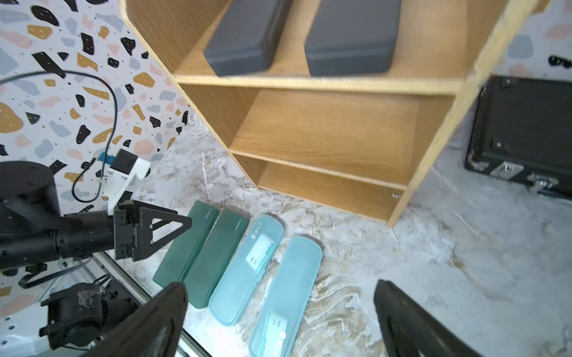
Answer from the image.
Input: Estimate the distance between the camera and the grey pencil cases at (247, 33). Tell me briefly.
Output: That's 19.7 cm.
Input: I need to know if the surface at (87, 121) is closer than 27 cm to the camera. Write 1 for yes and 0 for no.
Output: 0
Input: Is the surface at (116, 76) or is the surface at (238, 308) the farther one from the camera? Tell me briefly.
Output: The surface at (116, 76) lies farther out.
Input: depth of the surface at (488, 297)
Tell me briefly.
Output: Looks like 31.9 cm.
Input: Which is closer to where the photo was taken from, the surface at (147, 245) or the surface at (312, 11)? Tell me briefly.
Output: Should be the surface at (312, 11).
